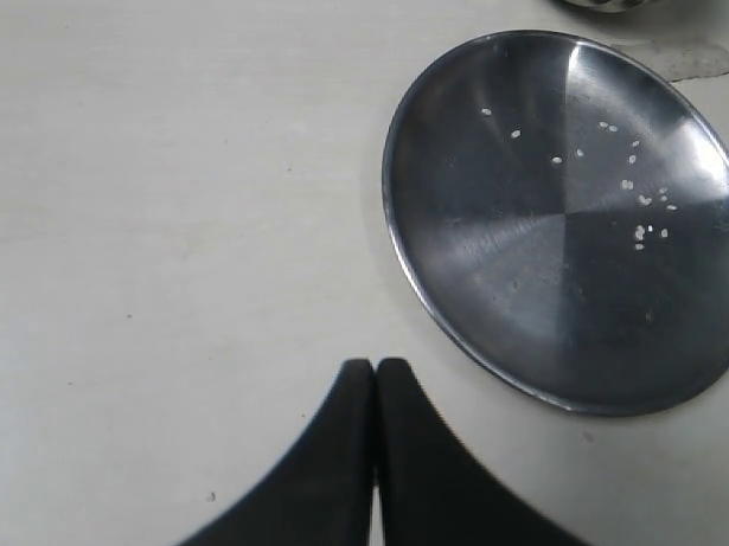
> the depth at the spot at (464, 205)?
28.7 cm.
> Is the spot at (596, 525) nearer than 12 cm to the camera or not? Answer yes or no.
No.
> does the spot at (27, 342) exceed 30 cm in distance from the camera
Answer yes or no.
No.
